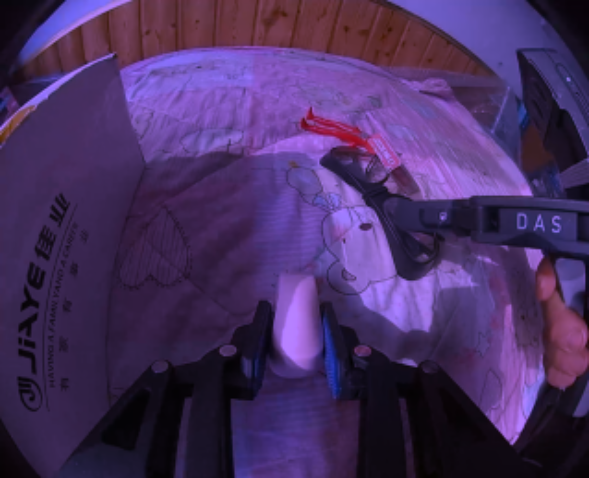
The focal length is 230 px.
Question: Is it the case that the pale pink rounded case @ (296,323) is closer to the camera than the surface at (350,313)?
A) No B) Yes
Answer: B)

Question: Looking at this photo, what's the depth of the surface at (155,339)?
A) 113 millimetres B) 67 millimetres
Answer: A)

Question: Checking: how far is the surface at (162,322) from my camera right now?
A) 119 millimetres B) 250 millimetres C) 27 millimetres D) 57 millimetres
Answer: A)

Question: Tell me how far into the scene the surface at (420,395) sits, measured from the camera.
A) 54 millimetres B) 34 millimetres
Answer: A)

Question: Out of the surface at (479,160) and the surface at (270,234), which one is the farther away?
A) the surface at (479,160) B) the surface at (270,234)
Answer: A)

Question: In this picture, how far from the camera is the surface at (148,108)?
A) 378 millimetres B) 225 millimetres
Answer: B)

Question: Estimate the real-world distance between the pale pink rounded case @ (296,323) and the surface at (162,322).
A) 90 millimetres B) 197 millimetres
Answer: A)

